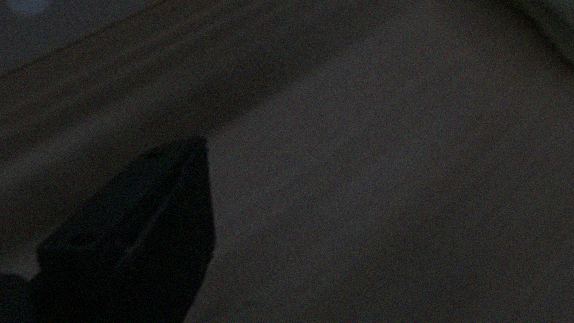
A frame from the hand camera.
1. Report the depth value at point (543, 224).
12.7 cm.
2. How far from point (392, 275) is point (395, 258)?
0.4 cm.
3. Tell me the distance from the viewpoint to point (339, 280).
12.1 cm.
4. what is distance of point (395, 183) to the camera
13.1 cm.
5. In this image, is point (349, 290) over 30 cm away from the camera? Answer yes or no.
No.
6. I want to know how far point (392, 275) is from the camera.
12.1 cm.
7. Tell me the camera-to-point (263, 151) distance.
13.5 cm.
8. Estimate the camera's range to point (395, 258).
12.3 cm.
